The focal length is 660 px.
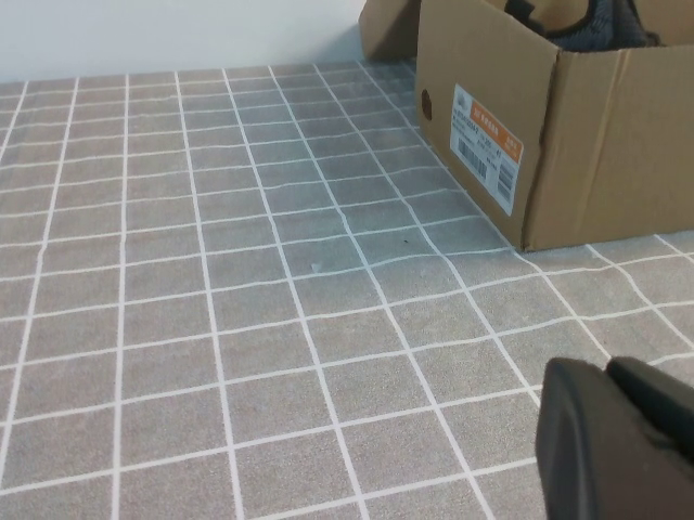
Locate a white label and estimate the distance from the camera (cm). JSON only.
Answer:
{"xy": [487, 146], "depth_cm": 44.1}

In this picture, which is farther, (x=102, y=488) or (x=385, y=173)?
(x=385, y=173)

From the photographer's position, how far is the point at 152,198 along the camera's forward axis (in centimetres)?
47.5

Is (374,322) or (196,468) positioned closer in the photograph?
(196,468)

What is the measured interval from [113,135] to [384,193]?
0.246 metres

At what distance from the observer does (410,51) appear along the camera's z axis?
0.683 m

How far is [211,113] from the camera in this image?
602mm

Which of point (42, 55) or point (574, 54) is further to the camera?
point (42, 55)

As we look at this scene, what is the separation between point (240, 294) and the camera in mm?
384

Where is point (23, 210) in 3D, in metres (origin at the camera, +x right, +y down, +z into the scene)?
(-0.222, -0.045, 0.461)

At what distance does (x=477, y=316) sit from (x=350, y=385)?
88 mm

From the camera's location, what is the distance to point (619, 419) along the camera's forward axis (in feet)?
0.285

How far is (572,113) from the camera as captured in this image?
359 millimetres

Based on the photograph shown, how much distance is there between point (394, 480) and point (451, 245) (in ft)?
0.608

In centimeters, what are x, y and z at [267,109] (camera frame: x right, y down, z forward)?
(-7.0, -15.2, 60.7)

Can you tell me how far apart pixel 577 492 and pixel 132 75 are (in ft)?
2.279

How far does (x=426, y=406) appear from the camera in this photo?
313 mm

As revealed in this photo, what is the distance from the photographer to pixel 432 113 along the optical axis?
53.2cm
